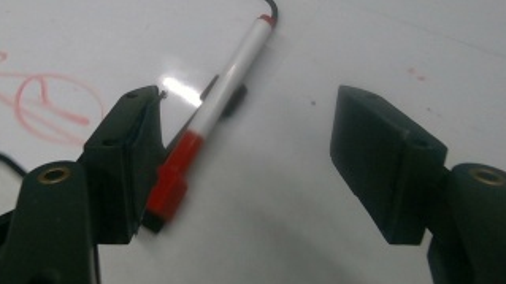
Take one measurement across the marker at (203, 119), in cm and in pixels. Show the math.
True size ≈ 12.2 cm
Endpoints: (147, 226), (258, 17)
Apparent size = √((258 − 147)² + (226 − 17)²) = 237 px
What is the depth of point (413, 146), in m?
0.07
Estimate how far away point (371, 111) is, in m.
0.09
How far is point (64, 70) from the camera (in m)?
0.19
